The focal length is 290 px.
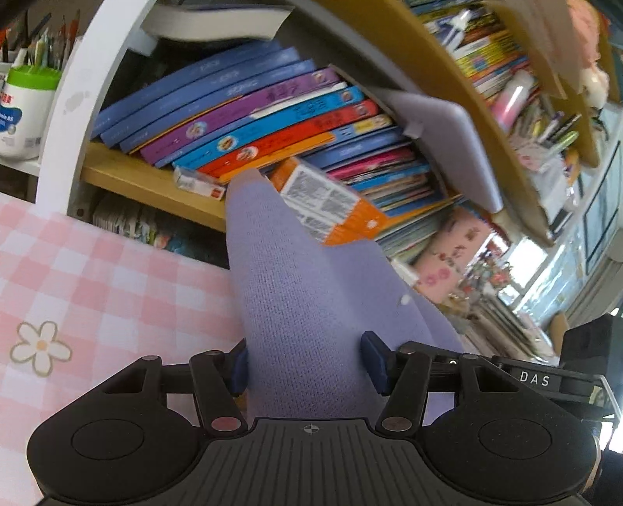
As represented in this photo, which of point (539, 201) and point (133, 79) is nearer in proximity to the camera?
point (133, 79)

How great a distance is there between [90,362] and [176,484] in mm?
127

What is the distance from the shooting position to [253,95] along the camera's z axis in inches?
10.65

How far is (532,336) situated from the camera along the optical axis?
0.45 metres

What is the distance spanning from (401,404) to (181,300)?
0.19 meters

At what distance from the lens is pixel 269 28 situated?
19.8 centimetres

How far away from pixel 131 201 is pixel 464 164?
39.4 cm

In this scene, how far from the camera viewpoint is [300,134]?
315 mm

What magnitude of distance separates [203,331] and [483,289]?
614 millimetres

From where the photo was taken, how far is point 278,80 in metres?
0.27

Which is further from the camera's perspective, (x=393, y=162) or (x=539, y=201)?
(x=539, y=201)

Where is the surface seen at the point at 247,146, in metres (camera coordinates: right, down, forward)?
(-0.073, -0.139, 0.303)

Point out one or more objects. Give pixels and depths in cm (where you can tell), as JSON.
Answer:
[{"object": "lavender knit garment", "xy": [273, 273]}, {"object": "bookshelf", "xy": [148, 179], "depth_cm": 24.6}, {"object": "pink checked tablecloth", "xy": [97, 273], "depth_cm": 17.0}]

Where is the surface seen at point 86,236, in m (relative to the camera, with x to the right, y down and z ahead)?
(-0.187, -0.027, 0.186)

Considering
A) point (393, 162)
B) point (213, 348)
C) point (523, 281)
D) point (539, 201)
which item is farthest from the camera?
point (523, 281)

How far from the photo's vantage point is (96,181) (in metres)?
0.20

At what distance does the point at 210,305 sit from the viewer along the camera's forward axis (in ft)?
0.73

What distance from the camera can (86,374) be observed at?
11.3cm
